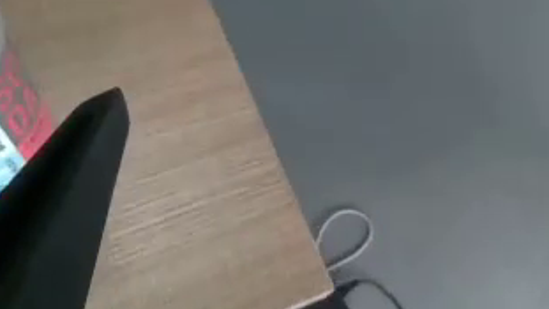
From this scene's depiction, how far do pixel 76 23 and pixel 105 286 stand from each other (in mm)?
175

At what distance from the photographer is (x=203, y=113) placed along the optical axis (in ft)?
1.233

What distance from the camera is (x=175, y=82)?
38.1 cm

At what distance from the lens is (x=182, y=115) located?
0.373 metres

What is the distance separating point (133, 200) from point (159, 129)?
49 millimetres

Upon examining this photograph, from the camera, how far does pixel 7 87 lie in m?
0.215

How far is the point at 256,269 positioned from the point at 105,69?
0.161m

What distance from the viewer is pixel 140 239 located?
34.0 centimetres

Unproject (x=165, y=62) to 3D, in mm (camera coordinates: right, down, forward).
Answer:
(-73, -62, 385)

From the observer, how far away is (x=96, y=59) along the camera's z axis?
37.7cm

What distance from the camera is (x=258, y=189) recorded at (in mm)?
364

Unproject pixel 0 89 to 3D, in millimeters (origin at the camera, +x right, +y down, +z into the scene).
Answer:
(-98, -24, 209)

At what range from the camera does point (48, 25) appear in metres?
0.381

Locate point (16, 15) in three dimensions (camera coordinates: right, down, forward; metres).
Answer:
(-0.169, -0.092, 0.379)

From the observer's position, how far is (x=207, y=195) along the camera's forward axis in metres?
0.356
